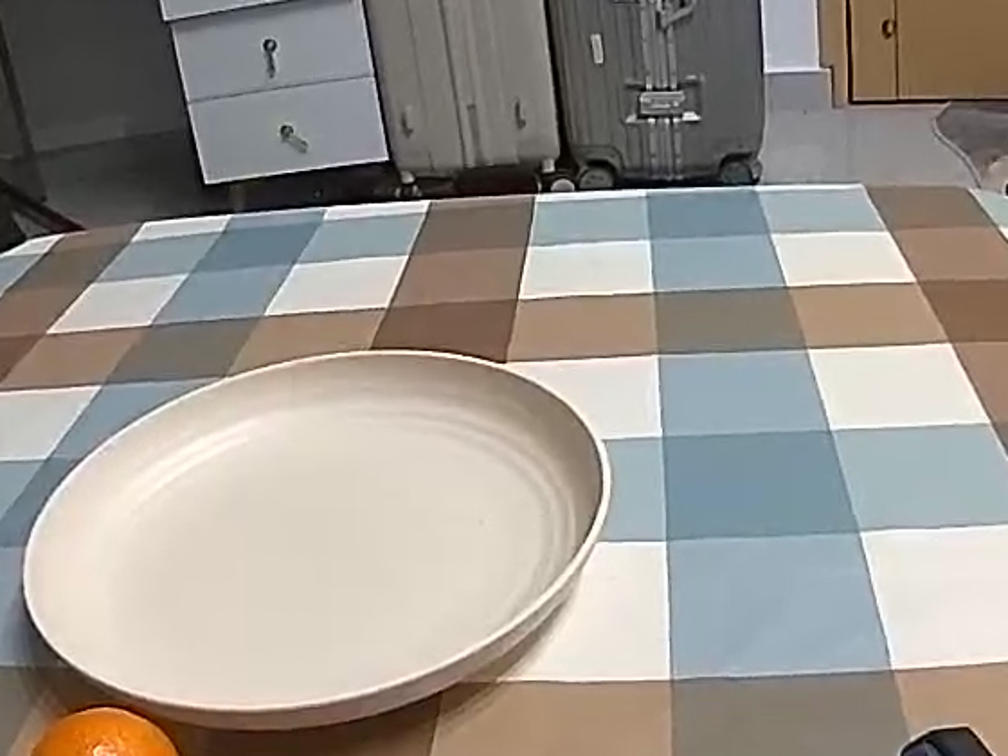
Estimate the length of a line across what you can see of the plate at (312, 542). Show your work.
Physical span ≈ 19.5 cm
Edge pixels: (31, 617), (605, 464)
Span in the image = √((605 - 31)² + (617 - 464)²) = 594 px
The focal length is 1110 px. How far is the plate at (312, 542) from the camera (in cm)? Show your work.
Depth = focal length · physical span / span in the image = 1110 · 19.5 / 594 = 36.4 cm
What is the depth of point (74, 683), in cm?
33.9
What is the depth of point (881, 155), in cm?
193.0
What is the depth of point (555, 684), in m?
0.31
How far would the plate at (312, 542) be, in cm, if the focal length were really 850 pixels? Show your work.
Depth = focal length · physical span / span in the image = 850 · 19.5 / 594 = 27.9 cm
